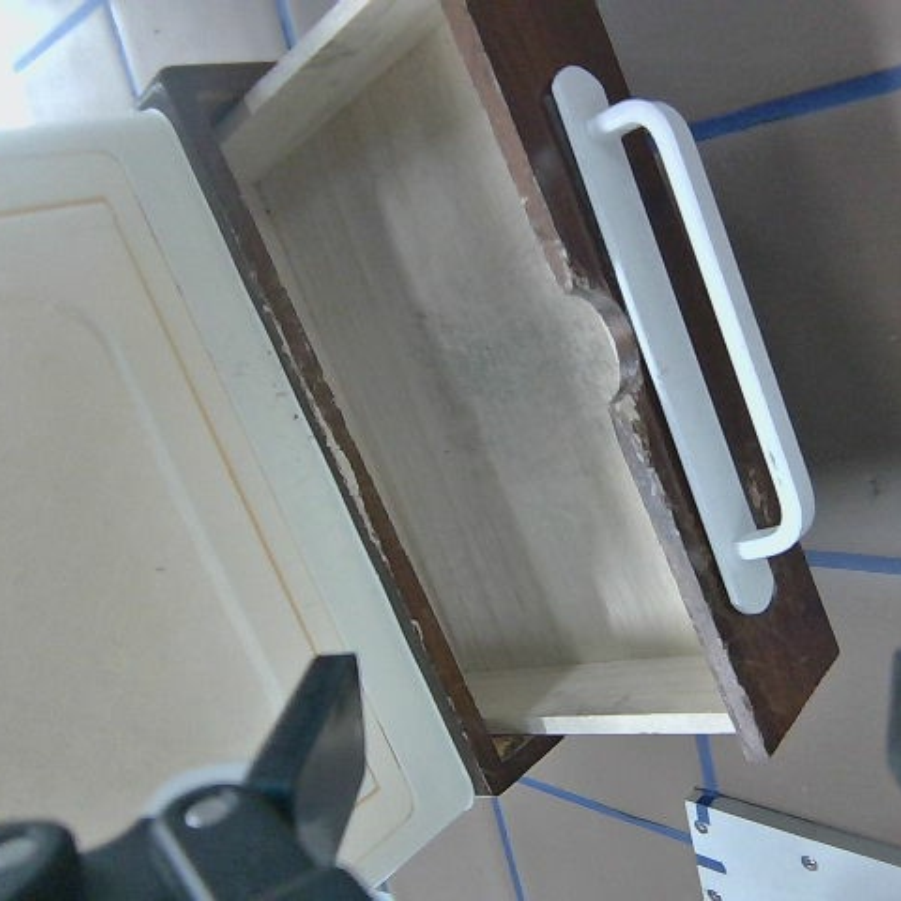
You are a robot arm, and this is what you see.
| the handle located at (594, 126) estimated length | 16.0cm |
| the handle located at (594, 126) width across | 3.8cm |
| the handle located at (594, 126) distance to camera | 29.5cm |
